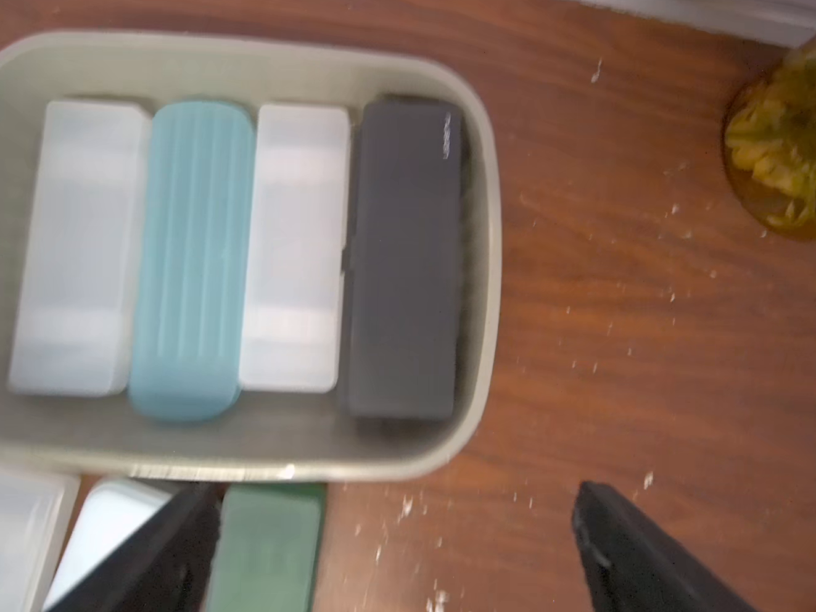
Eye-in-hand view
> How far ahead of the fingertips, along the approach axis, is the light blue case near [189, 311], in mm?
193mm.
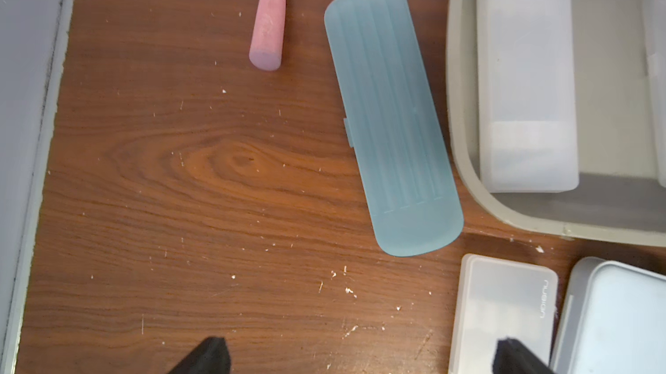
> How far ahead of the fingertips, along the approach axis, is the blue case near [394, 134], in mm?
180mm.
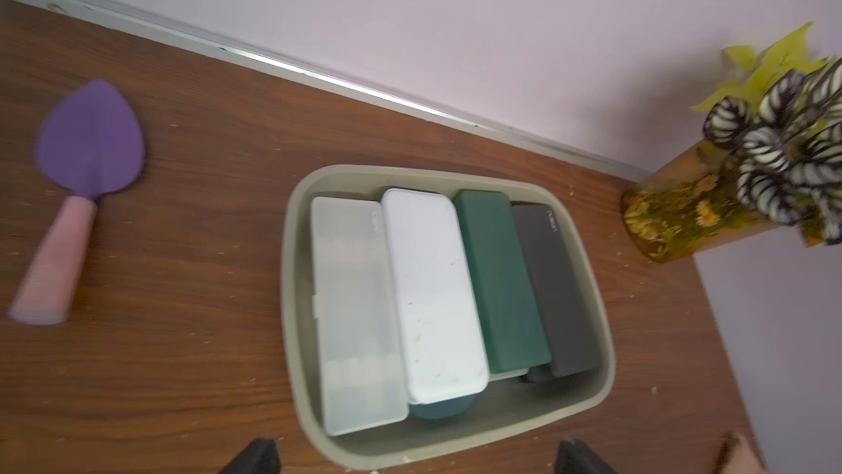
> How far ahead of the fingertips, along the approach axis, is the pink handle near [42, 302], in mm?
125mm.
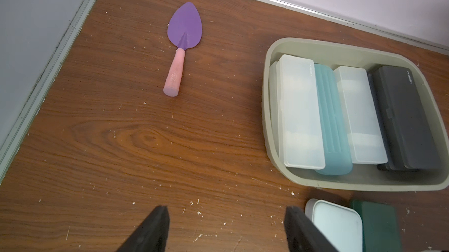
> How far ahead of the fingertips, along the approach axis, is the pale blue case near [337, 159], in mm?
185mm.
